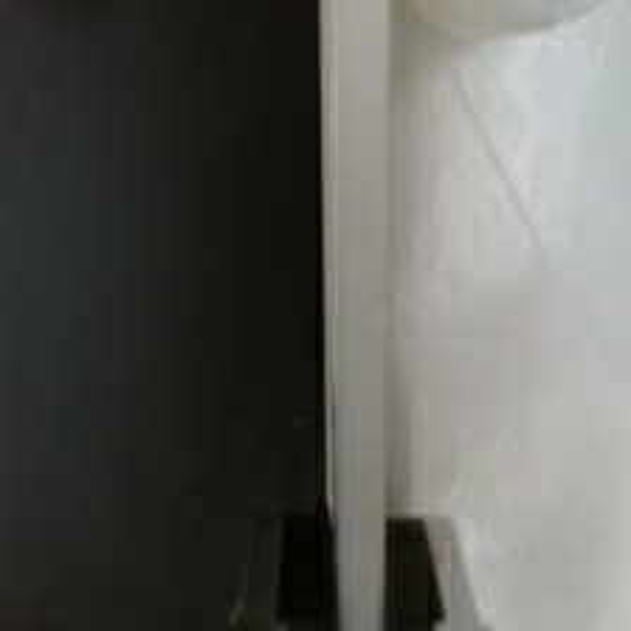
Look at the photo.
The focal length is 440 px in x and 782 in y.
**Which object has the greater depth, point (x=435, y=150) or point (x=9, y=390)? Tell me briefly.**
Point (x=9, y=390) lies farther out.

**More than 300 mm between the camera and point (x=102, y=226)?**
No

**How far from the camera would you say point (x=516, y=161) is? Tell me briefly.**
Looks like 127 mm.

